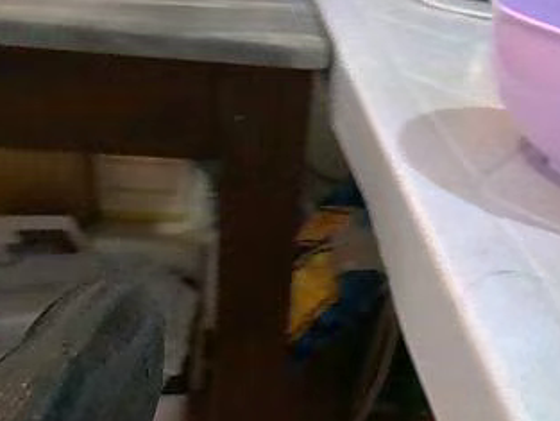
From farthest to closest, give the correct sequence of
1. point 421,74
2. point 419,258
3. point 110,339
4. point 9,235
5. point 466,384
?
1. point 9,235
2. point 421,74
3. point 419,258
4. point 466,384
5. point 110,339

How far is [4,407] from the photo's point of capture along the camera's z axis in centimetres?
6.9

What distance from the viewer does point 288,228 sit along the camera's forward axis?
526 mm

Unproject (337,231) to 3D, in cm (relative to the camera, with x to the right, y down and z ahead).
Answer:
(6.5, 2.5, 82.2)

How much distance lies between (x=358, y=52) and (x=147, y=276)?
0.584m

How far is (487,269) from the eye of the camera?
0.228 m

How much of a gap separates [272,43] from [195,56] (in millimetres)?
46

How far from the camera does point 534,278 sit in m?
0.225

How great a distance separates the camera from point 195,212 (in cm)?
104.9

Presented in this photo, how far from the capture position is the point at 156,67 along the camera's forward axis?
453 millimetres

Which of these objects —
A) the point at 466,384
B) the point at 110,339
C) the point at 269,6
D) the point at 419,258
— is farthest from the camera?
the point at 269,6

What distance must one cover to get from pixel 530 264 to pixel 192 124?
290 mm

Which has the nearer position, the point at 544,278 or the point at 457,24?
the point at 544,278

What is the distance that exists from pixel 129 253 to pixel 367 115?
0.675 metres

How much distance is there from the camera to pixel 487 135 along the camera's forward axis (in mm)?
339

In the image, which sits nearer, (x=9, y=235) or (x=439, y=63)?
(x=439, y=63)

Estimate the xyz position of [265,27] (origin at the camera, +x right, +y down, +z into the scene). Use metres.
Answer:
(-0.008, -0.111, 0.465)

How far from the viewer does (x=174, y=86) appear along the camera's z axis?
46.1cm

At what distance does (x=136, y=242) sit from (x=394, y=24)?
0.564 metres

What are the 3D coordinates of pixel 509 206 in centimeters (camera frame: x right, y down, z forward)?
(8.7, -0.1, 27.3)

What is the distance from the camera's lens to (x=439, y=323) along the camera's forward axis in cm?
22.3

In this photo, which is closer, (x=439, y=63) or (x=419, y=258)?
(x=419, y=258)

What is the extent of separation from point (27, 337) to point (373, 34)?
0.439m
